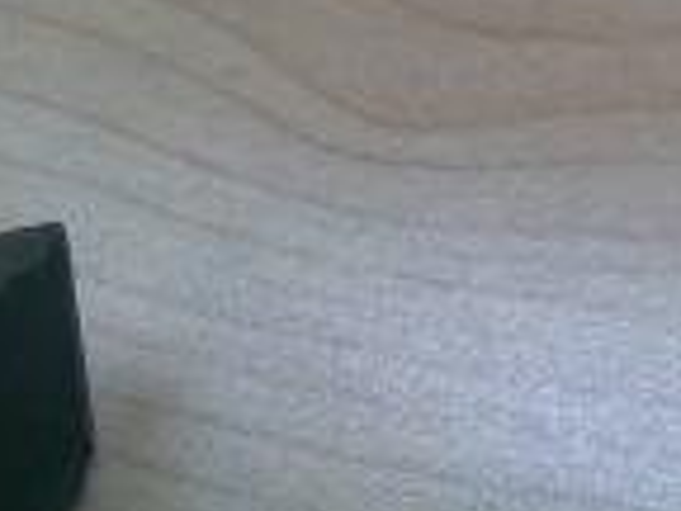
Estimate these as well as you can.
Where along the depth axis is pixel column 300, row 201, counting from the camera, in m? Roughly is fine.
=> 0.11 m.
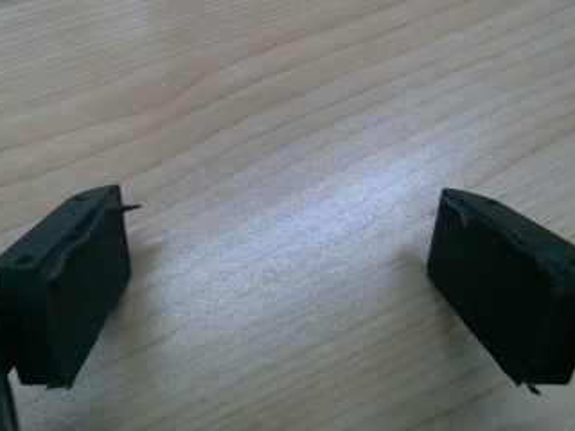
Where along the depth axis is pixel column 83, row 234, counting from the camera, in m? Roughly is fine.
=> 0.07 m.
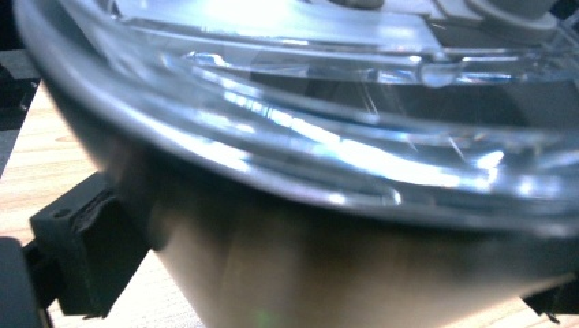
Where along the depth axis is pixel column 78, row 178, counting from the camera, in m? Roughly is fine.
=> 0.21 m.
